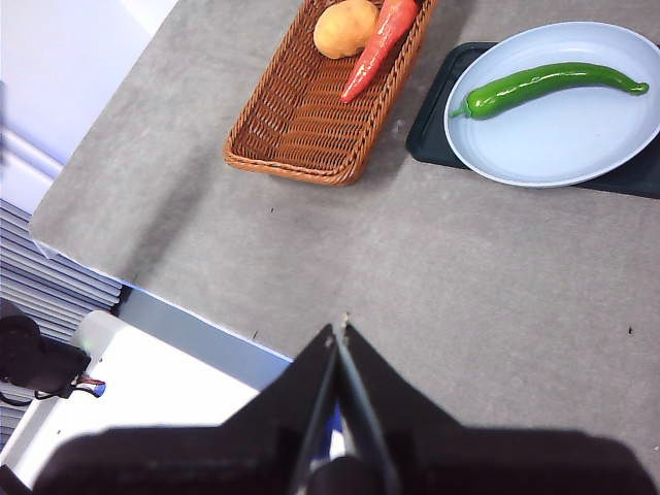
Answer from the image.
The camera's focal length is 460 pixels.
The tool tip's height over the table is 12 inches.
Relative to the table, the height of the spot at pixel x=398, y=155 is 0 inches.
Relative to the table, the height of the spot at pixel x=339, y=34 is 2 inches.
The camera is 16 inches above the table.
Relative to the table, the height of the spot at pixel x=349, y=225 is 0 inches.
